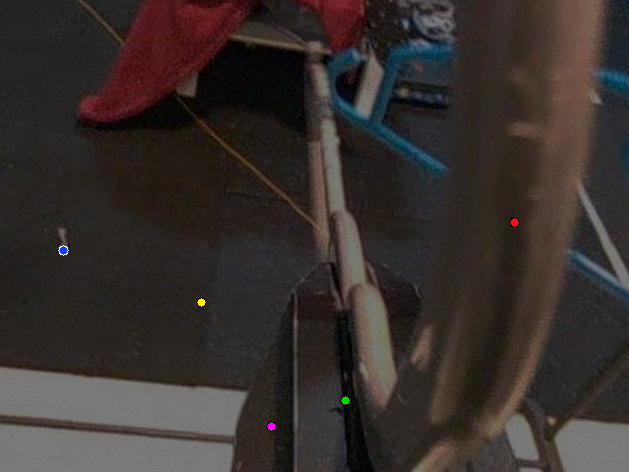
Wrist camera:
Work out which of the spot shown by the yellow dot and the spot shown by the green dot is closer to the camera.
The spot shown by the green dot is the nearer one.
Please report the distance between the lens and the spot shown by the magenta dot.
It's about 70 mm away.
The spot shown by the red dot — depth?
Roughly 49 mm from the viewpoint.
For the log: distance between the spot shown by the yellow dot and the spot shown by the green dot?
I'd say 1053 mm.
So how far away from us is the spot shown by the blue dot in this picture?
1111 mm.
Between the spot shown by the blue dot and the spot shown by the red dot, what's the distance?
It comes to 1162 mm.
